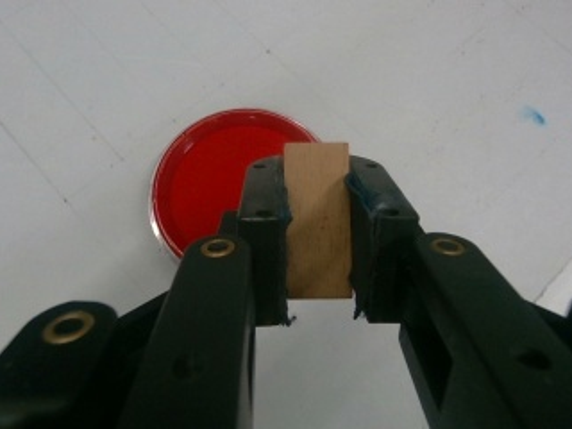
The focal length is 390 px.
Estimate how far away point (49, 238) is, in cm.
16.5
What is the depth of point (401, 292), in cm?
8.5
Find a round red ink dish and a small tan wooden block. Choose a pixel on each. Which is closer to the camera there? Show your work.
Round red ink dish: at (240, 136), depth ≈ 16.9 cm
Small tan wooden block: at (315, 163), depth ≈ 10.0 cm
Comparison: 10.0 < 16.9
Closer: small tan wooden block
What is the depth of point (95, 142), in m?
0.179
